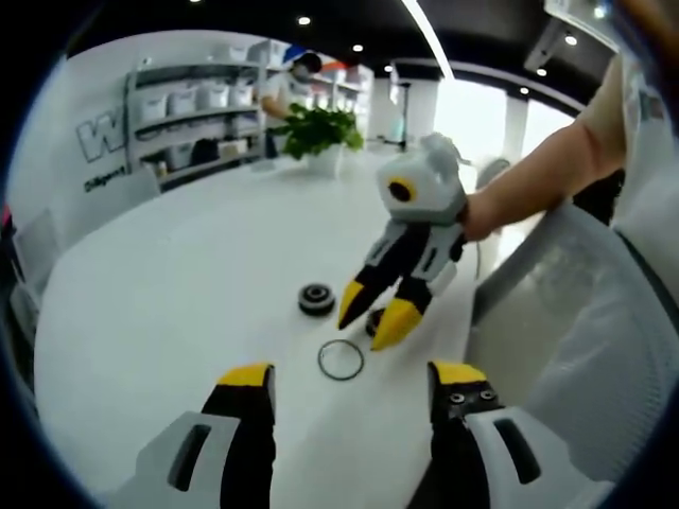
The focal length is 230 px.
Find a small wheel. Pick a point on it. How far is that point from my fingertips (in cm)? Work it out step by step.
Where the fingertips would meet: pixel (352, 365), depth ≈ 11.6 cm
Small wheel: pixel (314, 299), depth ≈ 25.2 cm
Ahead = object depth − fingertip depth = 25.2 − 11.6 = 13.6 cm
Right of the fingertips ≈ -4.0 cm
Down from the fingertips ≈ -1.4 cm
Straight-line distance = √(ahead² + right² + down²) = √(13.6² + (-4.0)² + (-1.4)²) = 14.2 cm
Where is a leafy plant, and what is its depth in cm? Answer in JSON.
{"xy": [314, 129], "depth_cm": 73.0}
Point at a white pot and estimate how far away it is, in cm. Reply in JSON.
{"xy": [326, 164], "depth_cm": 84.0}
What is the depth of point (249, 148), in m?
2.434
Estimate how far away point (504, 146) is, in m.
3.553
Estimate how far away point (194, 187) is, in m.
0.801
